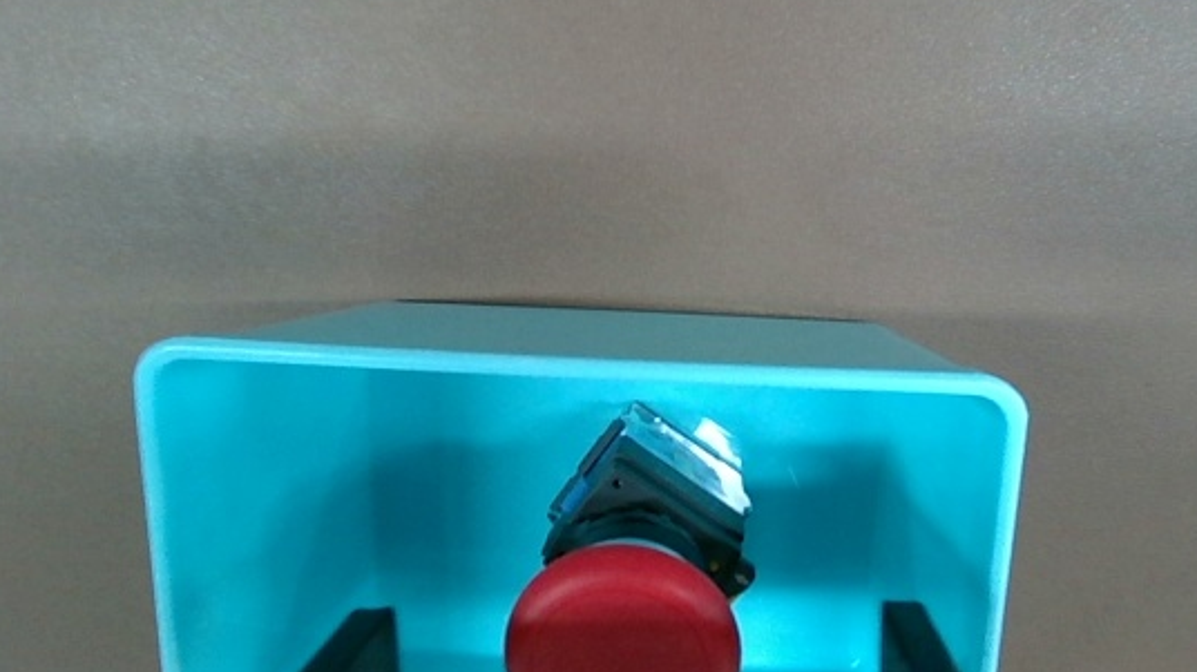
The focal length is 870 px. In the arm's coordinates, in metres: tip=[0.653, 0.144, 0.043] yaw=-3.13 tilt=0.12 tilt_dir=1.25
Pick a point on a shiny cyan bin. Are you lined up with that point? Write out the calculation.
Shiny cyan bin: pixel (374, 454)
Going straight down, the gripper lands at: (642, 629)
Gap right in the image ≈ -0.071 m
Gap up in the image ≈ 0.016 m
Image right, in the arm's axes = (cos(yaw), sin(yaw)) = (cos(-3.13), sin(-3.13)) = (-1.000, -0.012)
Image up, in the arm's axes = (-sin(yaw), cos(yaw)) = (0.012, -1.000)
Move = gap right × image right + gap up × image up = -0.071 × (-1.000, -0.012) + 0.016 × (0.012, -1.000) = (0.071, -0.015) m
Goal = tip + move = (0.653, 0.144) + (0.071, -0.015) = (0.724, 0.129) m
Length of the move = √(0.071² + (-0.015)²) = 0.073 m
Lined up (within 0.02 m)? 0.073 ≥ 0.02, so no
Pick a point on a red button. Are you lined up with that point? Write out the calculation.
Red button: pixel (624, 637)
Going straight down, the gripper lands at: (642, 629)
Gap right in the image ≈ 0.000 m
Gap up in the image ≈ 0.016 m
Image right, in the arm's axes = (cos(yaw), sin(yaw)) = (cos(-3.13), sin(-3.13)) = (-1.000, -0.012)
Image up, in the arm's axes = (-sin(yaw), cos(yaw)) = (0.012, -1.000)
Move = gap right × image right + gap up × image up = 0.000 × (-1.000, -0.012) + 0.016 × (0.012, -1.000) = (0.000, -0.016) m
Goal = tip + move = (0.653, 0.144) + (0.000, -0.016) = (0.653, 0.128) m
Length of the move = √(0.000² + (-0.016)²) = 0.016 m
Lined up (within 0.02 m)? 0.016 < 0.02, so yes
